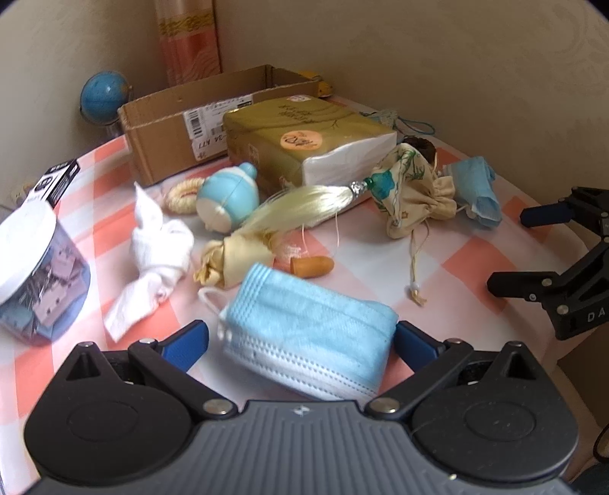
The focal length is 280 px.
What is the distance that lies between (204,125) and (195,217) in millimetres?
103

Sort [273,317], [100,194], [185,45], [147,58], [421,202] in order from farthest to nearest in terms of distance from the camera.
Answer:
[147,58] > [185,45] > [100,194] > [421,202] > [273,317]

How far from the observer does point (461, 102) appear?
0.909ft

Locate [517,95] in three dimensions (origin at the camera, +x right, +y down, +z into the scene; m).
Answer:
(0.243, -0.180, 0.210)

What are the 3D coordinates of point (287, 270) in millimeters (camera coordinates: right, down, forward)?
(-9, 9, 186)

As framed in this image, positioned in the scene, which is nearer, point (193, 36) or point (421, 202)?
point (421, 202)

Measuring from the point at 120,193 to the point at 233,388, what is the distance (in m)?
0.252

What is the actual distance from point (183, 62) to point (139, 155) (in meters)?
0.670

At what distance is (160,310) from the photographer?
16.6 cm

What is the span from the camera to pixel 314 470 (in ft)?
0.136

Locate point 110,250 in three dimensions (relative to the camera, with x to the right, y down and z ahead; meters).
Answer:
(-0.166, -0.005, 0.207)

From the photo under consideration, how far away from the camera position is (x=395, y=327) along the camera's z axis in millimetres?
136

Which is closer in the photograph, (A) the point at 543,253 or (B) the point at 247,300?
(B) the point at 247,300

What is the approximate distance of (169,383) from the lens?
0.068 meters

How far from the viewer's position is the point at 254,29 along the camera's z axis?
52.4cm

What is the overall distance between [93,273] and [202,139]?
16.8 centimetres

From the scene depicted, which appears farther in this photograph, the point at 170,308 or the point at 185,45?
the point at 185,45

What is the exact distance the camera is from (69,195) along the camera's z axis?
27.8cm

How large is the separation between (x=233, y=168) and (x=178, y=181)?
107 mm

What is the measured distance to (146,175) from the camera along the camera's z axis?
25.0 centimetres

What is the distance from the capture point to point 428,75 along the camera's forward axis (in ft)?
0.965

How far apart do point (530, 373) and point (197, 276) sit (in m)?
0.170

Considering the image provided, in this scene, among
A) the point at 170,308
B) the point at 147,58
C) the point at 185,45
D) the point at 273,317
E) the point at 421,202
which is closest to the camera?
the point at 273,317
